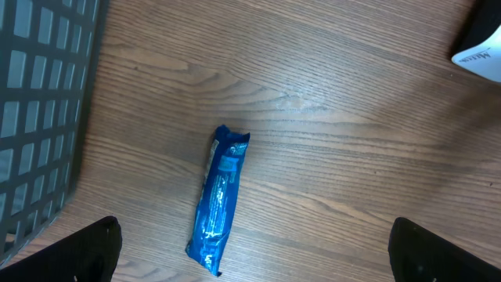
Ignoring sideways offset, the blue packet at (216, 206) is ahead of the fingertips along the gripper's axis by 6.7 in.
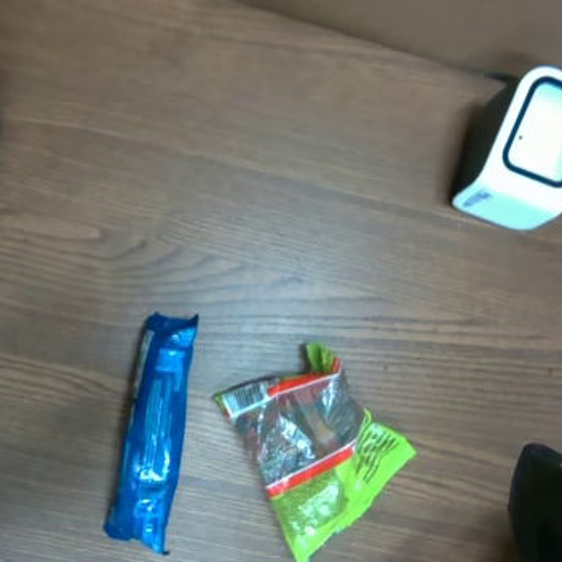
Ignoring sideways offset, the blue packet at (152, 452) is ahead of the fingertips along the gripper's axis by 9.4 in.
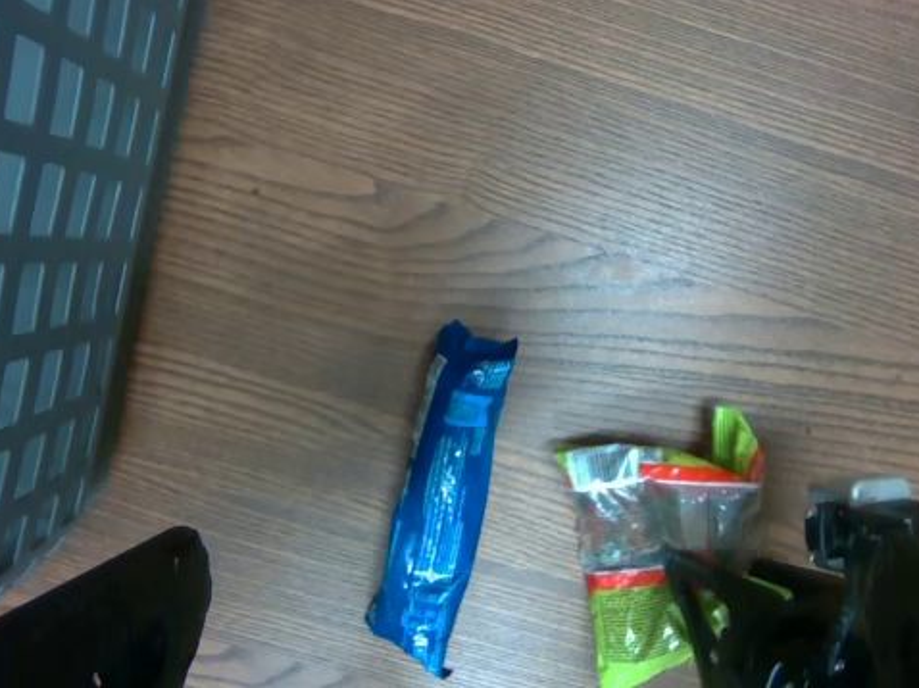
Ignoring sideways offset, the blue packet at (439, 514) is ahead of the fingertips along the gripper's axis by 7.2 in.
